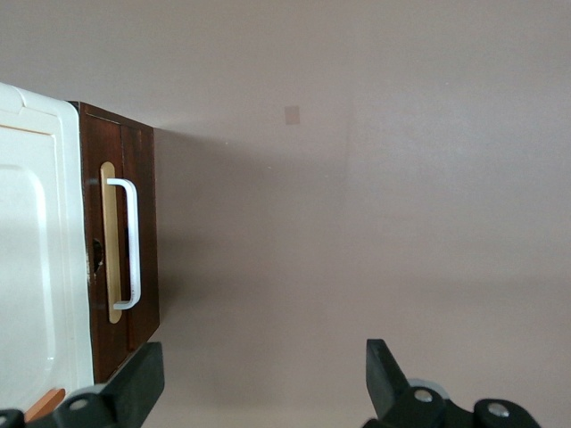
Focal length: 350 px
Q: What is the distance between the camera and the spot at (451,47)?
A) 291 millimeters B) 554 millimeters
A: B) 554 millimeters
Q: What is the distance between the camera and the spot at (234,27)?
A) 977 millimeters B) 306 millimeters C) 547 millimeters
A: C) 547 millimeters
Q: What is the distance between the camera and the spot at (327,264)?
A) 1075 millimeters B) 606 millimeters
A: B) 606 millimeters
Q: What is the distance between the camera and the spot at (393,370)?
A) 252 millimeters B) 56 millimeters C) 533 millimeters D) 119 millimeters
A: D) 119 millimeters
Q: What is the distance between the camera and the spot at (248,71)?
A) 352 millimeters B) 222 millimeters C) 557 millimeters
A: C) 557 millimeters
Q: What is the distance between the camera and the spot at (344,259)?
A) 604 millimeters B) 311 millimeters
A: A) 604 millimeters
